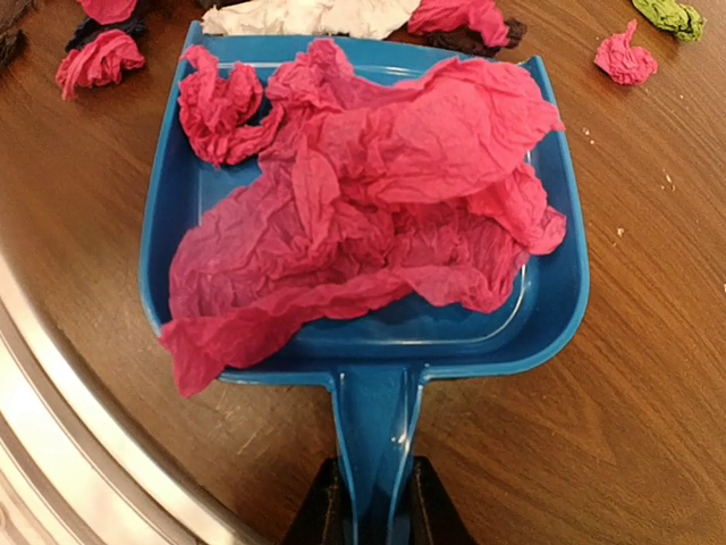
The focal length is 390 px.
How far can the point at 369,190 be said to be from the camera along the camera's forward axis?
8.3cm

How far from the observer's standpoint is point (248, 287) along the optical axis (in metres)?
0.084

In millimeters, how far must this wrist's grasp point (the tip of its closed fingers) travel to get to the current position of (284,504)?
28

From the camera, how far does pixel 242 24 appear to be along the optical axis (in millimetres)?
112

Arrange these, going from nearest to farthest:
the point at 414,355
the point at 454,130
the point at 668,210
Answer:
the point at 454,130 < the point at 414,355 < the point at 668,210

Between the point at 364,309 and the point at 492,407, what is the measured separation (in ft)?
0.173

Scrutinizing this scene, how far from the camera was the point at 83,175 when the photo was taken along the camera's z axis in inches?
4.35

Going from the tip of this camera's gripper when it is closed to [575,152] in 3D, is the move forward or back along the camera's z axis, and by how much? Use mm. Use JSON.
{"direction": "forward", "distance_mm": 39}

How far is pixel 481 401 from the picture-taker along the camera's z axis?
105 mm

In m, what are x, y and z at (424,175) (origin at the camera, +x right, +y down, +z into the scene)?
(0.012, -0.020, 0.080)

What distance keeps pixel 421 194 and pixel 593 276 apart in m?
0.079

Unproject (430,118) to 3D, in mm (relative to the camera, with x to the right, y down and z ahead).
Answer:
(13, -32, 76)

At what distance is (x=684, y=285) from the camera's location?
0.401ft

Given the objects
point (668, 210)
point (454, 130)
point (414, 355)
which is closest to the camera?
point (454, 130)

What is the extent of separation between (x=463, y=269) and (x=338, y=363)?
0.037m

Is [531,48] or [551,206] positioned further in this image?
[531,48]

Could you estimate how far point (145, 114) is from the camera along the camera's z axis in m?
0.118

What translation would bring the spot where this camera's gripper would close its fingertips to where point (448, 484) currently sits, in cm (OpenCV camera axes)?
(2.2, 0.7, 0.6)

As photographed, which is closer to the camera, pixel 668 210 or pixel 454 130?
pixel 454 130

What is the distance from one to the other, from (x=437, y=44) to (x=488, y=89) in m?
0.073

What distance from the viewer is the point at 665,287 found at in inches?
4.76

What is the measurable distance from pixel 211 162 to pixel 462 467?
4.47 inches

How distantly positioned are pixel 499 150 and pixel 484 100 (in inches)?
0.46

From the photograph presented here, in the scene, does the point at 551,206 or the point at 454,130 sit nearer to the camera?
the point at 454,130

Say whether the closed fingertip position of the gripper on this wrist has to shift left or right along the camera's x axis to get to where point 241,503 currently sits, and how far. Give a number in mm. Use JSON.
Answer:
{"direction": "left", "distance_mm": 38}

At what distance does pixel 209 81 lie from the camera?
0.314ft

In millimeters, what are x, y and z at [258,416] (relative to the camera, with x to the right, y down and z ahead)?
(-31, 40, 99)
